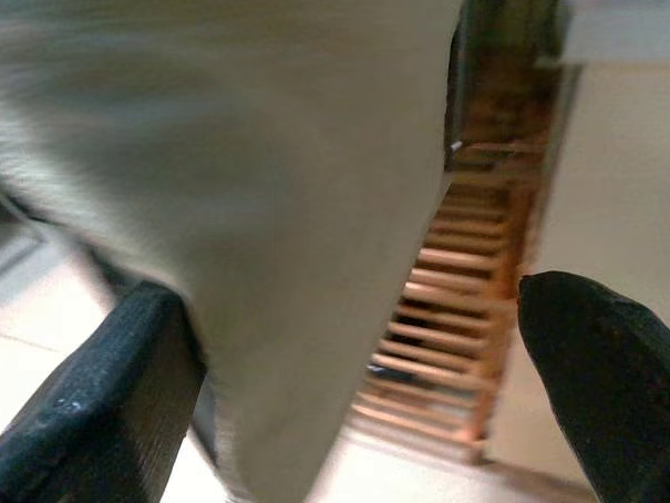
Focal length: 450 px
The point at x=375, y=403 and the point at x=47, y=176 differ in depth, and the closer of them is the point at x=47, y=176.
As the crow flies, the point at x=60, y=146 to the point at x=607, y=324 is 9.3 centimetres.
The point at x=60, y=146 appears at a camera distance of 7.3 centimetres.
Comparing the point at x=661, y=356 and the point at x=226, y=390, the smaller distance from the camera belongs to the point at x=661, y=356.
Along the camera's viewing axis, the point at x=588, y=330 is 7.6 centimetres out.
